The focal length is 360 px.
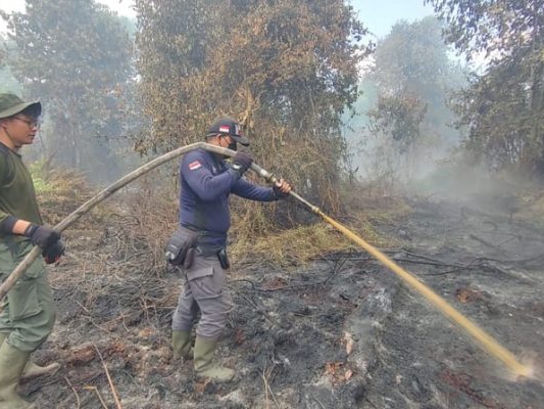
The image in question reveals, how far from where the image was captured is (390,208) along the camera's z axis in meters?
11.9

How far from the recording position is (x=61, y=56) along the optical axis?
23437mm

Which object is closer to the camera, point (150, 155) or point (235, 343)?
point (235, 343)

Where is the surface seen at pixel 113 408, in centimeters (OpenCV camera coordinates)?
(-126, 162, 283)

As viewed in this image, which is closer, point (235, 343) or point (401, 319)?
point (235, 343)

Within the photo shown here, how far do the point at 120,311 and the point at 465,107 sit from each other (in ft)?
49.1

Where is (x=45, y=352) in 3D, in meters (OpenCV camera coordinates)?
(-2.23, 1.45, 3.47)

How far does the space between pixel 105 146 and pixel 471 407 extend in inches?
1031

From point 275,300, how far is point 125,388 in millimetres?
2160

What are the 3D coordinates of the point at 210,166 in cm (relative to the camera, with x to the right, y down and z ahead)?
(-53, -33, 308)

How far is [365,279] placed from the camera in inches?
221

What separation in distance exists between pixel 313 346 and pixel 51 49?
2714cm

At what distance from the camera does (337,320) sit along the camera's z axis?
14.1 ft

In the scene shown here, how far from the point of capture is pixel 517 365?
3.59m

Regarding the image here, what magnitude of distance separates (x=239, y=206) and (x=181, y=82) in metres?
4.34

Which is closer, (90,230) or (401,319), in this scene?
(401,319)

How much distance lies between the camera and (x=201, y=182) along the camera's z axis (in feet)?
9.39

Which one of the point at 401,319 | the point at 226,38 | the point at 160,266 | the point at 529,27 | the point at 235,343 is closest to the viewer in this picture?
the point at 235,343

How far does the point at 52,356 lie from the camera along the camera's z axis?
341 centimetres

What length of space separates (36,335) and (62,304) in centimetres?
216

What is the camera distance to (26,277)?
2.50 meters

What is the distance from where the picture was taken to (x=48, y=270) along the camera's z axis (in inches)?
217

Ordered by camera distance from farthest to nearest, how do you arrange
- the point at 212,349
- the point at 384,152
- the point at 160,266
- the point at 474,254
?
1. the point at 384,152
2. the point at 474,254
3. the point at 160,266
4. the point at 212,349
